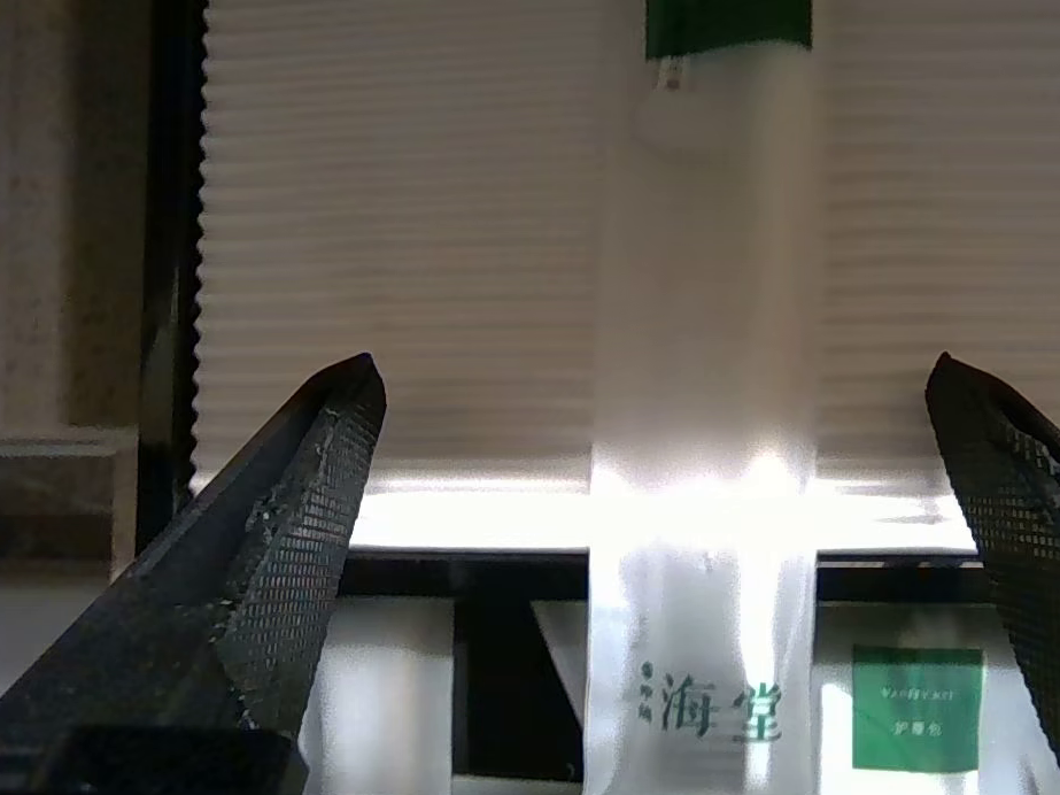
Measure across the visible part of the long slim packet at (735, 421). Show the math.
True size ≈ 3.6 cm
Endpoints: (594, 419), (814, 423)
Apparent size = √((814 - 594)² + (423 - 419)²) = 220 px
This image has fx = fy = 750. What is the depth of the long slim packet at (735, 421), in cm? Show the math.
Depth = focal length × true size / apparent size = 750 × 3.6 / 220 = 12.3 cm
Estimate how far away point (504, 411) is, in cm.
13.2
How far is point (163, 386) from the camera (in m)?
0.137
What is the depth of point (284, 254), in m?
0.137
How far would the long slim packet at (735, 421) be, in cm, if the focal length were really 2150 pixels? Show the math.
Depth = focal length × true size / apparent size = 2150 × 3.6 / 220 = 35.2 cm
